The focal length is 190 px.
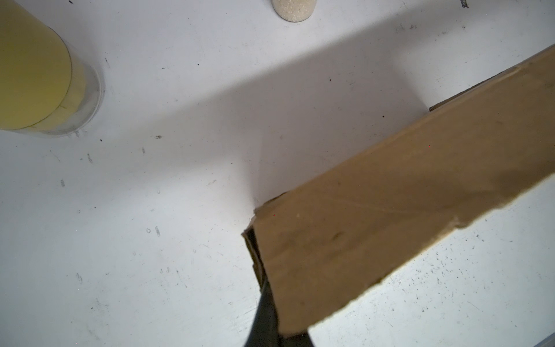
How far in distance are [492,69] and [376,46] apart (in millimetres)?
188

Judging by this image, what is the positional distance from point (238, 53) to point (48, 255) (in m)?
0.327

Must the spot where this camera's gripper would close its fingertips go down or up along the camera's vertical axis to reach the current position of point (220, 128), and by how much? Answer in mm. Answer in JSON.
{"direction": "up", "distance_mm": 101}

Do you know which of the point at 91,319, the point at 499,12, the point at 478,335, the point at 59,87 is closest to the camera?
the point at 59,87

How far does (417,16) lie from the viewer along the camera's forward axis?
11.63 inches

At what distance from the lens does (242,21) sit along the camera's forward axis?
0.271 m

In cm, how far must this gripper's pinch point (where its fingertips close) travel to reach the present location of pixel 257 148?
18.3

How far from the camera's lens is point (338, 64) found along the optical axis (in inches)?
10.95

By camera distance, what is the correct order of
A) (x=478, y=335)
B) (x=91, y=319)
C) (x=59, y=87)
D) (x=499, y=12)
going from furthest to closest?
(x=499, y=12)
(x=478, y=335)
(x=91, y=319)
(x=59, y=87)

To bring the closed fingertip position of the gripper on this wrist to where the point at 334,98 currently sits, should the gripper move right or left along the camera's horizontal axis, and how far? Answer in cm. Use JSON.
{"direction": "right", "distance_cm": 8.2}

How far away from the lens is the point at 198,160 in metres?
0.251

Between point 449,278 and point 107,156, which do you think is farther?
point 449,278

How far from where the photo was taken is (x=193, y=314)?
9.33 inches

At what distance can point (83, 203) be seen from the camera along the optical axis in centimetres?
23.6

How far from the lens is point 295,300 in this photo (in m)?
0.070

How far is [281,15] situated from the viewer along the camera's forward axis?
26.9cm

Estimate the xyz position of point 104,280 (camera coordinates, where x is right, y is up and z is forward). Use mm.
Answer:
(-204, -123, 231)

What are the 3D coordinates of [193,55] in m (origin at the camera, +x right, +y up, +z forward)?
(-0.110, 0.142, 0.261)

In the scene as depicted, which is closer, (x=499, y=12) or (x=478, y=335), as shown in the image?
(x=478, y=335)

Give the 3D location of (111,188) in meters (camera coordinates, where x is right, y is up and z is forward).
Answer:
(-0.203, -0.022, 0.240)

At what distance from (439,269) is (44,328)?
493 millimetres

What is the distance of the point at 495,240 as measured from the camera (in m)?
0.279

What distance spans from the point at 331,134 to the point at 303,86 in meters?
0.073

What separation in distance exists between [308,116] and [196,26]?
0.627 ft

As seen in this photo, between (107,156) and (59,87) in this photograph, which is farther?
(107,156)

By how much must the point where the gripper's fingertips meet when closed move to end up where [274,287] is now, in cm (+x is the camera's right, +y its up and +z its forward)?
(0.0, 0.5, -1.2)

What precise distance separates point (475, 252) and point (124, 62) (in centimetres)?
53.4
